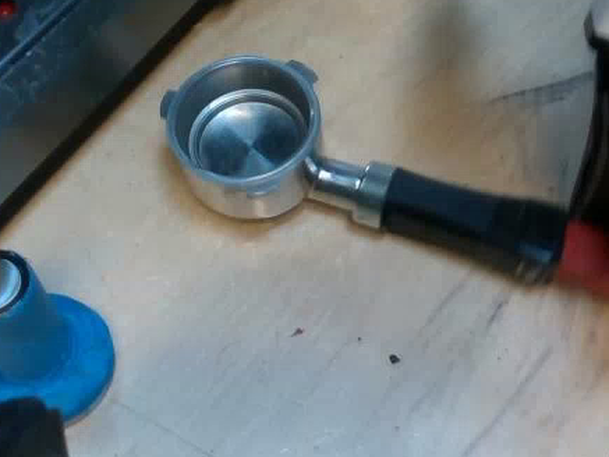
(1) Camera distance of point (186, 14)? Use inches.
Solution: 15.3 in
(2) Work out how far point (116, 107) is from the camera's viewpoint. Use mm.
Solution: 377 mm
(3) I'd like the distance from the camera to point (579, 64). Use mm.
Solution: 399 mm
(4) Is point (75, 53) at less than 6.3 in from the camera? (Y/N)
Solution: N
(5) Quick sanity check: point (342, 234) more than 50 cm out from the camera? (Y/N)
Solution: N
